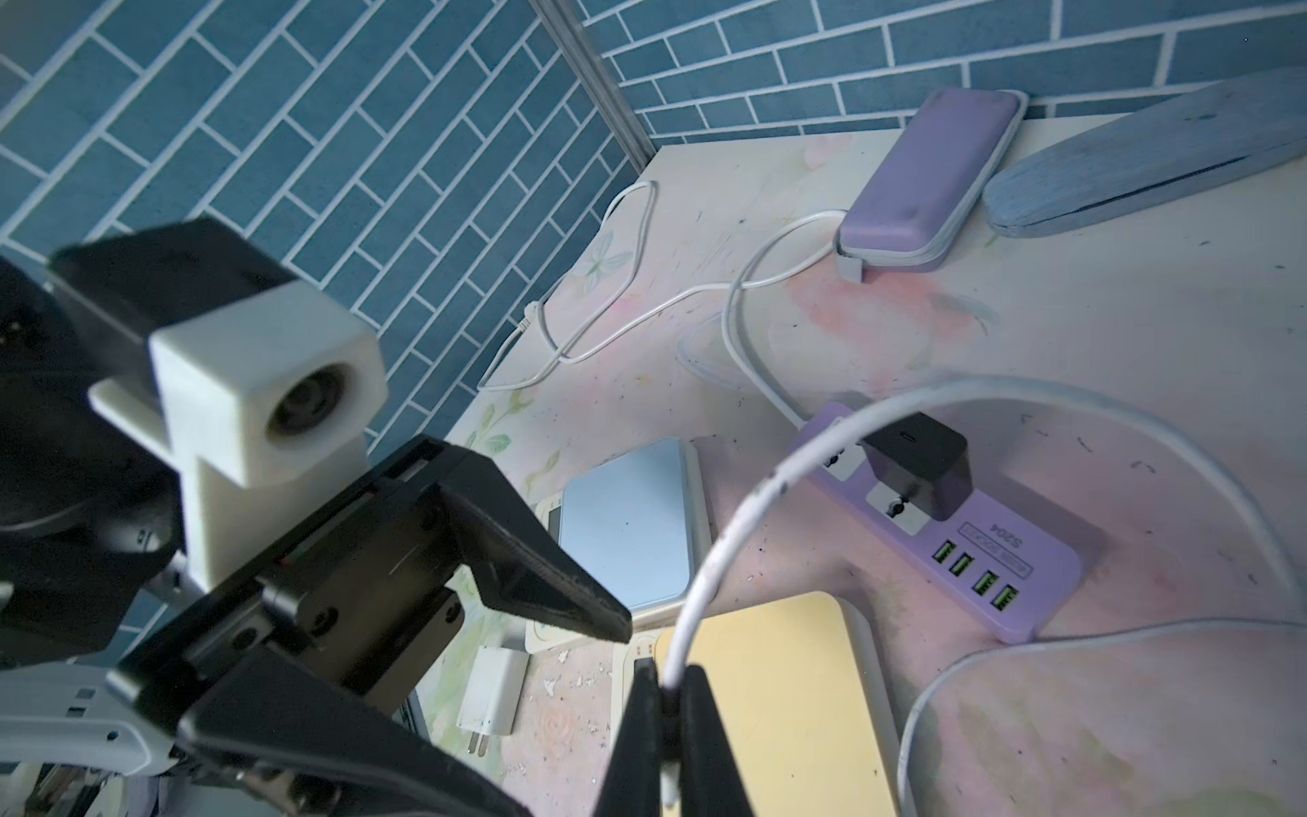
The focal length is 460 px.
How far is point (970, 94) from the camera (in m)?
0.374
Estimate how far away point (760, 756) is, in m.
0.244
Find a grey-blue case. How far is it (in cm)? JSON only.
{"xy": [1173, 165], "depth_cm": 27.7}
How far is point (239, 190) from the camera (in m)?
0.508
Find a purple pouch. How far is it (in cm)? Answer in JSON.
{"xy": [919, 197], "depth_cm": 34.6}
